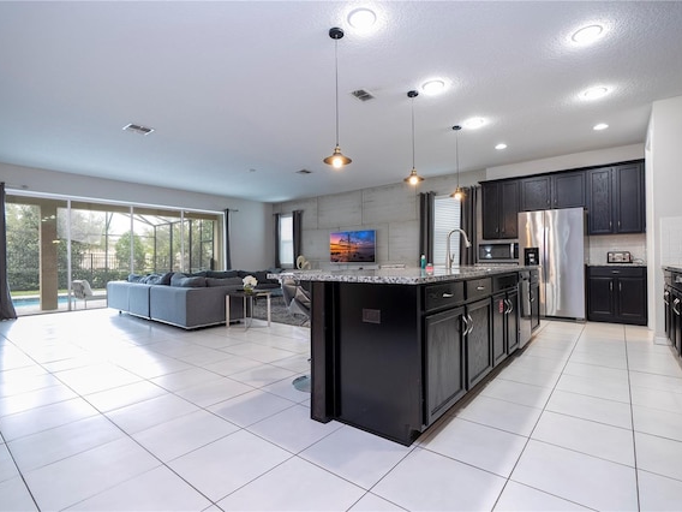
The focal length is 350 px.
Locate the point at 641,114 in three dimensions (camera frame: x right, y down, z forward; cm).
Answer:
(364, -171, 427)

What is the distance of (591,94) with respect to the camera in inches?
147

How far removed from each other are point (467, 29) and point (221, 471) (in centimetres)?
331

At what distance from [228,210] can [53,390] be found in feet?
24.0

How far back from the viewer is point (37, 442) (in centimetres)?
200

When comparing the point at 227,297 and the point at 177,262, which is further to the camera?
the point at 177,262

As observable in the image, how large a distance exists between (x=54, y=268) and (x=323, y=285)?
7.27 meters

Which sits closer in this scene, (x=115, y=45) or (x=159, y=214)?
(x=115, y=45)

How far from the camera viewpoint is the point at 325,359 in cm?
226

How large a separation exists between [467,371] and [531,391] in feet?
2.31

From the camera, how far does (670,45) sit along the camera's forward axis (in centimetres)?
288

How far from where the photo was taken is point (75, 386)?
2895 mm

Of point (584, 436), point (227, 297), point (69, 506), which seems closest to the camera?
point (69, 506)

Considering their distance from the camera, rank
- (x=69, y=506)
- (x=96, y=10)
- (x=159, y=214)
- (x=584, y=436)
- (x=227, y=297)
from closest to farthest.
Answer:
1. (x=69, y=506)
2. (x=584, y=436)
3. (x=96, y=10)
4. (x=227, y=297)
5. (x=159, y=214)

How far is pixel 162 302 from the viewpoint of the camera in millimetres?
5357

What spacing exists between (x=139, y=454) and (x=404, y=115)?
4083 mm

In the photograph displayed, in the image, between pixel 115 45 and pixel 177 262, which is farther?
pixel 177 262

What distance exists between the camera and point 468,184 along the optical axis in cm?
717

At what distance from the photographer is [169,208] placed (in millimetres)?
8719

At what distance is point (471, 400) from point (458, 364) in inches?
18.0

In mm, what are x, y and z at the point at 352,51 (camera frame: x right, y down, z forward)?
(94, -1693, 2902)

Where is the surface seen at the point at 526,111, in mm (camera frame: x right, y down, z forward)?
(2200, -1717, 4172)

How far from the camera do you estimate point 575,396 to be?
2.62 meters
